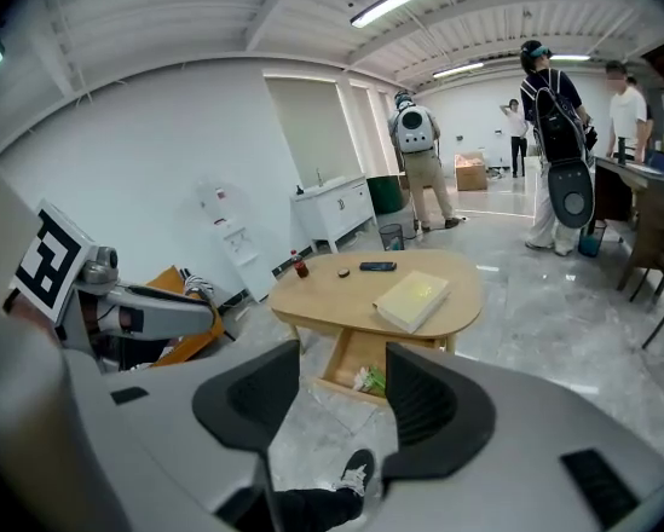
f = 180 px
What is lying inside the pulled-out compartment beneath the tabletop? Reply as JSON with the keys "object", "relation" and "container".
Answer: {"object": "something green and white", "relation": "in", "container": "open wooden drawer"}
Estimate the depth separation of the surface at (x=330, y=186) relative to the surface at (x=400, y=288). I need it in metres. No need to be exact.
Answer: Approximately 1.4 m
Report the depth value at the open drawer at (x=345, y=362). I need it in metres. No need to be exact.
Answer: Approximately 0.6 m
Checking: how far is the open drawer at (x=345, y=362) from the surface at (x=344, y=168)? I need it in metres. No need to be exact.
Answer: Approximately 3.1 m
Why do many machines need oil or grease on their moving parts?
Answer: Lubrication reduces friction, so the parts wear more slowly and stay cooler.
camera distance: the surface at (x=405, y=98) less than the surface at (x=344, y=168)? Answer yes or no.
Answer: Yes
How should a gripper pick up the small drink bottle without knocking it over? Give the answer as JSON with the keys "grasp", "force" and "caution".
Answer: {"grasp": "close the jaws around the middle of the body from the side", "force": "gentle but firm enough to stop it slipping", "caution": "keep it upright and avoid bumping it on the approach"}
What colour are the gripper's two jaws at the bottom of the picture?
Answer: Black
